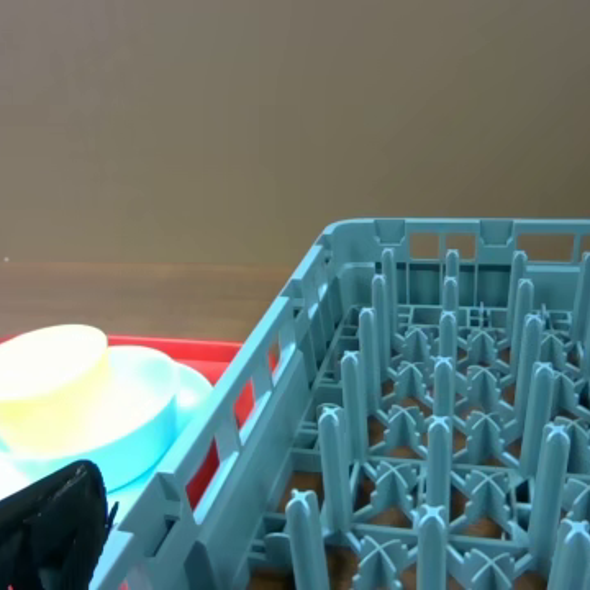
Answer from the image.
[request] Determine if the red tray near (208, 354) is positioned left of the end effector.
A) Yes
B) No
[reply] A
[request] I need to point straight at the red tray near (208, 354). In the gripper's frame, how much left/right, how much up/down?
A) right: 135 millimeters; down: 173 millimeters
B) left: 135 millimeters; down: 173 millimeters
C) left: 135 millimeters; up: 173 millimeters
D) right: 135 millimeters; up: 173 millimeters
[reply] B
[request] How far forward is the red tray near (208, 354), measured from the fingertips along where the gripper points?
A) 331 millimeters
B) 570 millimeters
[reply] A
